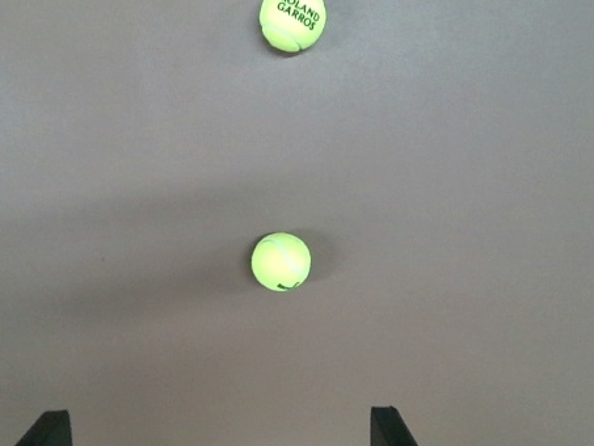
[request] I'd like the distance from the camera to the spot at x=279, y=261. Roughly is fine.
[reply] 56 centimetres
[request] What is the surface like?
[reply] Plain, smooth grey surface
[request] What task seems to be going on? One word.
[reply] Grasping
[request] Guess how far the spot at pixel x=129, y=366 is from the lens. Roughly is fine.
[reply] 65 centimetres
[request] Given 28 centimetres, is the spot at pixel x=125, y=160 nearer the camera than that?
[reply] No
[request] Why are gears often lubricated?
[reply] Lubrication reduces friction and wear between the gear teeth.
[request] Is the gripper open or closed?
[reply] Open
